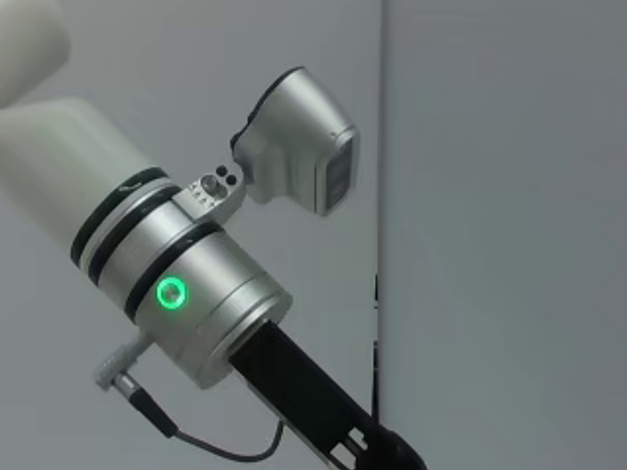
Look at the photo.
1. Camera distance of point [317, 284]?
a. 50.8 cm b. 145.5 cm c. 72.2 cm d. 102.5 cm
d. 102.5 cm
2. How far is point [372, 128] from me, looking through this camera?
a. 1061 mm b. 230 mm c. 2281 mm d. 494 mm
a. 1061 mm
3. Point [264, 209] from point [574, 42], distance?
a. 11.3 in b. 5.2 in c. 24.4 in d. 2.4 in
a. 11.3 in
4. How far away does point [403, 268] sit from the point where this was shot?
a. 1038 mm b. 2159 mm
a. 1038 mm
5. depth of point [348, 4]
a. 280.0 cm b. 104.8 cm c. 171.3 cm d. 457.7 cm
b. 104.8 cm
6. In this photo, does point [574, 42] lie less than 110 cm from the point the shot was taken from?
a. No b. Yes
b. Yes
